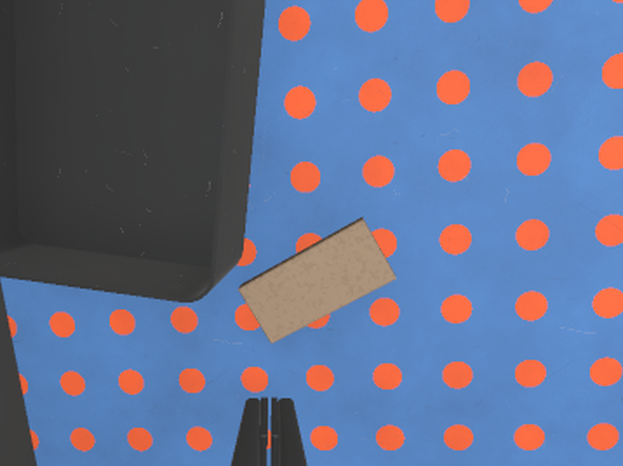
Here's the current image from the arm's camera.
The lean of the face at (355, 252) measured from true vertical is 90°.
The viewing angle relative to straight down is 10°.
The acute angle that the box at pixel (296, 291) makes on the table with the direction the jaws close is 31°.
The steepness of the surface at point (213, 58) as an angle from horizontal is 0°.
